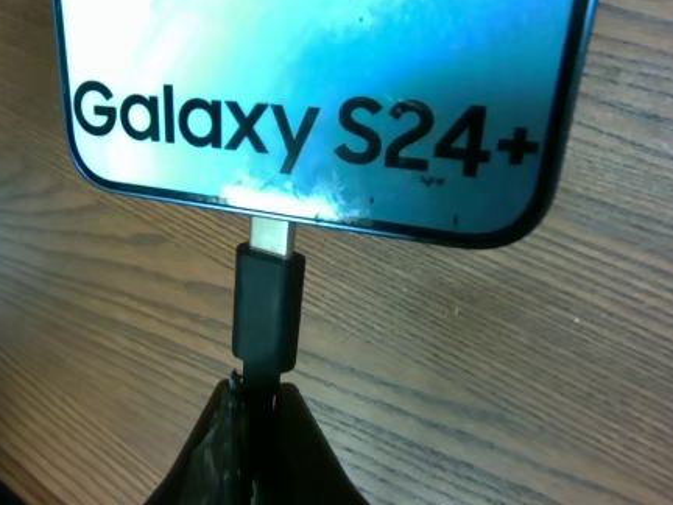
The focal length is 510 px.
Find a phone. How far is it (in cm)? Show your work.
Pixel: (327, 84)
Endpoints: (63, 95), (575, 95)
Apparent size = 575 - 63 = 512 px
Real size ≈ 7.0 cm
Depth = focal length · real size / apparent size = 510 · 7.0 / 512 = 7.0 cm
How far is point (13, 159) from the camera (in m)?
0.318
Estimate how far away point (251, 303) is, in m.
0.084
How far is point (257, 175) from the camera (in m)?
0.072
